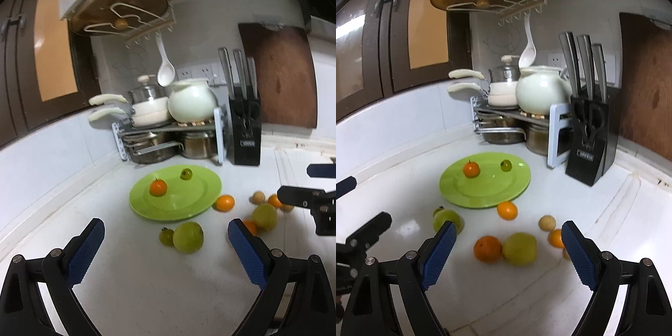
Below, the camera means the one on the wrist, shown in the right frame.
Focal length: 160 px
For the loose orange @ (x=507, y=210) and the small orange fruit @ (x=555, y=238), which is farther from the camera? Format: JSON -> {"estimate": "loose orange"}
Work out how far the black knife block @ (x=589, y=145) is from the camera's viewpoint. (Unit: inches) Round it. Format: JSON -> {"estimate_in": 12}
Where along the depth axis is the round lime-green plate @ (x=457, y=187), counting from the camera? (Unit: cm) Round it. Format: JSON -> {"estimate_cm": 36}
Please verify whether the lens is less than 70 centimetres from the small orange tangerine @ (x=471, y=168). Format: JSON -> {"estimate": true}
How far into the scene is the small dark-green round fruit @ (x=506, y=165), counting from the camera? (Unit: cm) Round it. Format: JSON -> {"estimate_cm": 40}
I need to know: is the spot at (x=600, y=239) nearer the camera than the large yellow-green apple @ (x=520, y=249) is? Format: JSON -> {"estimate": false}
